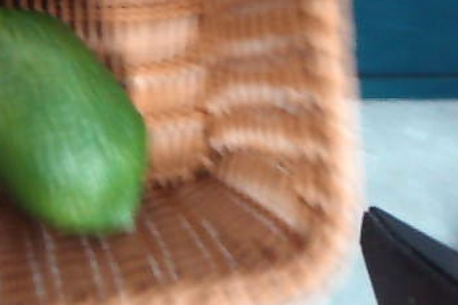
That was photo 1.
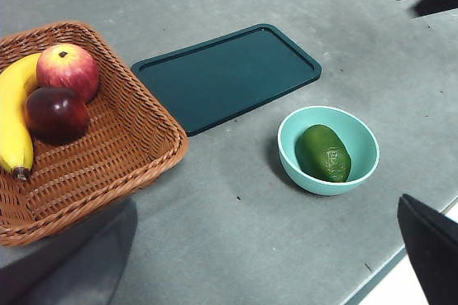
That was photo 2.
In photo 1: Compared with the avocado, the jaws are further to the right in the image.
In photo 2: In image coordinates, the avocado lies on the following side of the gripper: right.
